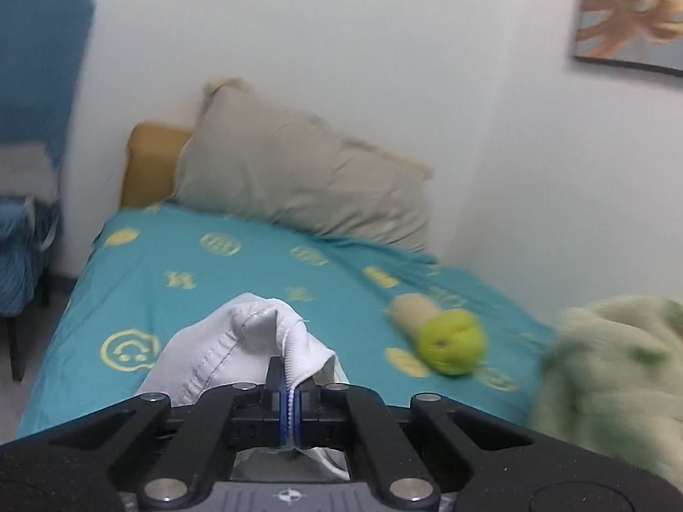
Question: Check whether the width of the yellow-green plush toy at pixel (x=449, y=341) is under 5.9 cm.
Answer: No.

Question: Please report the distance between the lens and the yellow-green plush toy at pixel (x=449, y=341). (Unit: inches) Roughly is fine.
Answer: 25 in.

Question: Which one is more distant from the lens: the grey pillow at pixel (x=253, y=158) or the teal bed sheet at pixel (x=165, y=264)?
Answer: The grey pillow.

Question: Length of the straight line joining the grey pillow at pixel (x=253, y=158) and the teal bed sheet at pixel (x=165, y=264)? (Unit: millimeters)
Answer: 405 mm.

